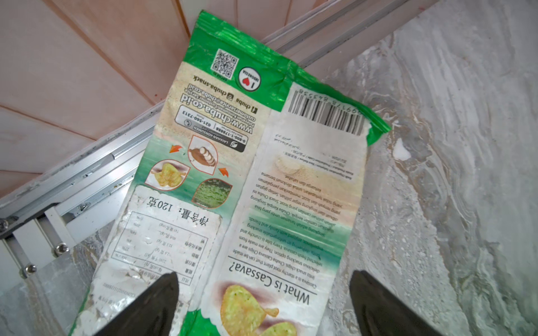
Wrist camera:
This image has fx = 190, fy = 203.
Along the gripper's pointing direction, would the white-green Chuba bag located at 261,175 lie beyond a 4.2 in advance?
No

